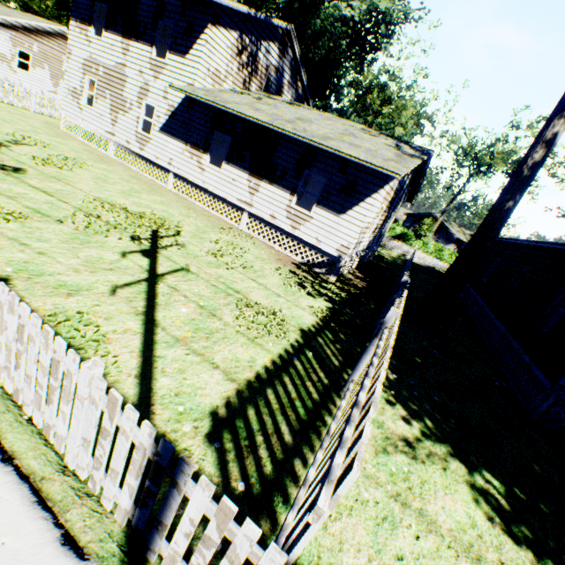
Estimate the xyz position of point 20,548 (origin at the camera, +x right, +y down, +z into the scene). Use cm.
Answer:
(-197, 200, 212)

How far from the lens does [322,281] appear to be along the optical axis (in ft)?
37.3

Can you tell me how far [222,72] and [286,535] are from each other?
17521mm

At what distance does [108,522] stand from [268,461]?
5.87 feet

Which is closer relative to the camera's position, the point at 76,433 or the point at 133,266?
the point at 76,433

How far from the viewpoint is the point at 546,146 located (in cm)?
959

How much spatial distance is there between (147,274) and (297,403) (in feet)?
14.4

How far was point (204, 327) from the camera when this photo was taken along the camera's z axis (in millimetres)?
5605

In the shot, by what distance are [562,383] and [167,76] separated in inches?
757

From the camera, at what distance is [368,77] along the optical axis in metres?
37.8

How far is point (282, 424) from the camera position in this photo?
4.23 metres

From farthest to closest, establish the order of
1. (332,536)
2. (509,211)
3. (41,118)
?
(41,118) > (509,211) > (332,536)

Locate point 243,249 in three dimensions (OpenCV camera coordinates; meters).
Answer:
(-1.53, -1.29, 11.00)

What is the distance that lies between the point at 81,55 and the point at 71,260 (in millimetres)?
17809

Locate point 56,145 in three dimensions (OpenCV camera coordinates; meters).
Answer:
(-11.30, -6.88, 14.16)

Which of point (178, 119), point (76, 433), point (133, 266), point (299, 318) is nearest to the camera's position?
point (76, 433)

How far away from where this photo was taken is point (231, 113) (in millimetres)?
11430

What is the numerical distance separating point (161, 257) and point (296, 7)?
29196mm

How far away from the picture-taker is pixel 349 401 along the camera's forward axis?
4148 mm

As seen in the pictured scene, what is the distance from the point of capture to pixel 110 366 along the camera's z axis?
3953 mm

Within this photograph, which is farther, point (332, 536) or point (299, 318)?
point (299, 318)

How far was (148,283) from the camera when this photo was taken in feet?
20.4

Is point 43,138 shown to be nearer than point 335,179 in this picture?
No
